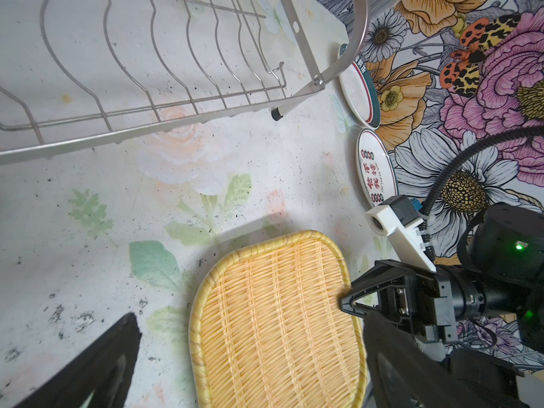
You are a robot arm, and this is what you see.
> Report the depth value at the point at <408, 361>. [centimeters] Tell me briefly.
The distance from the camera to the point at <408, 361> is 7.9 centimeters.
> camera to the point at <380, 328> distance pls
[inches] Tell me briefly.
Seen from the camera, the point at <380, 328> lies at a depth of 3.7 inches.
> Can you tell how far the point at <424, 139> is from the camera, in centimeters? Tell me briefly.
From the viewpoint of this photo, the point at <424, 139> is 64.9 centimeters away.
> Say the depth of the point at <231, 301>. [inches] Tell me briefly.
Looking through the camera, the point at <231, 301> is about 8.7 inches away.
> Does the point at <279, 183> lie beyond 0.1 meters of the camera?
yes
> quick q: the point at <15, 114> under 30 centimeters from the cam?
yes
